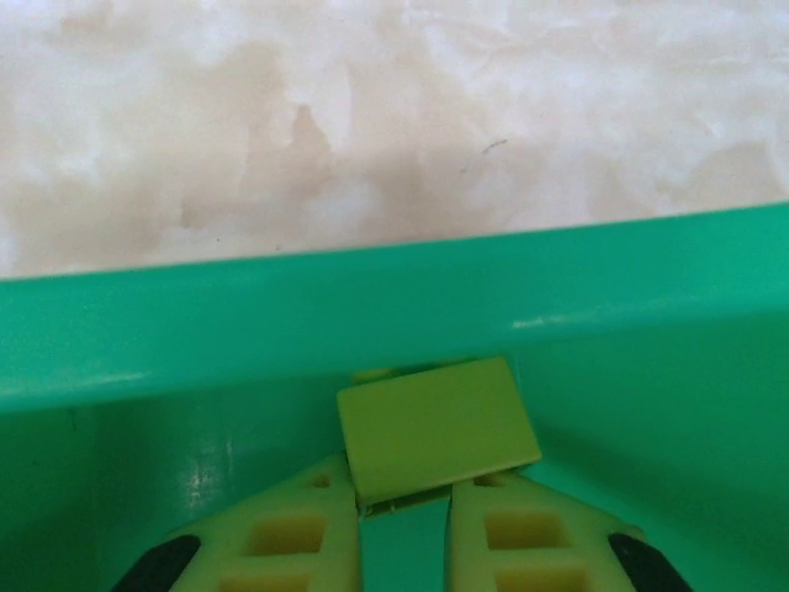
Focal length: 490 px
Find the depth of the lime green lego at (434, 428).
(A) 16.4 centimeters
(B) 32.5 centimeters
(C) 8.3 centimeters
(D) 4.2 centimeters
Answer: (C) 8.3 centimeters
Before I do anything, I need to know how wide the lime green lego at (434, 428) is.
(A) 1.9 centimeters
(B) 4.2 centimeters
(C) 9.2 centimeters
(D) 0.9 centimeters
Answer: (A) 1.9 centimeters
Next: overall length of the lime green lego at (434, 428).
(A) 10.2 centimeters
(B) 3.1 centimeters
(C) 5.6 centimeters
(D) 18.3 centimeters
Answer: (B) 3.1 centimeters
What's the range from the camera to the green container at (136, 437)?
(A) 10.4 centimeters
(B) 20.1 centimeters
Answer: (A) 10.4 centimeters
